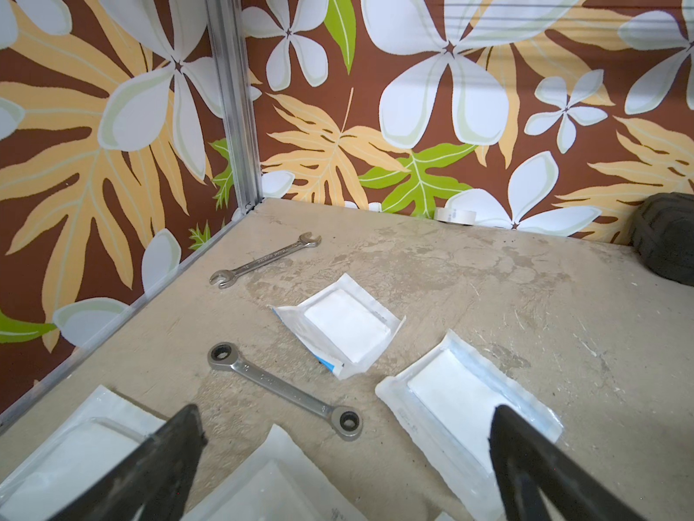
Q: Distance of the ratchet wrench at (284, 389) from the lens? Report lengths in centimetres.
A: 22.8
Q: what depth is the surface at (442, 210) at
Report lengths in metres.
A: 0.458
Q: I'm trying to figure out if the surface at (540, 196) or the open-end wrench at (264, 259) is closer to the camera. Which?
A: open-end wrench at (264, 259)
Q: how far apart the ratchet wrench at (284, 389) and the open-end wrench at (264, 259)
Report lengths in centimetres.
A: 17.2
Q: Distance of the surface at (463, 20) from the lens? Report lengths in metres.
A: 0.376
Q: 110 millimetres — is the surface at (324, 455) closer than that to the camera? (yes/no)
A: No.
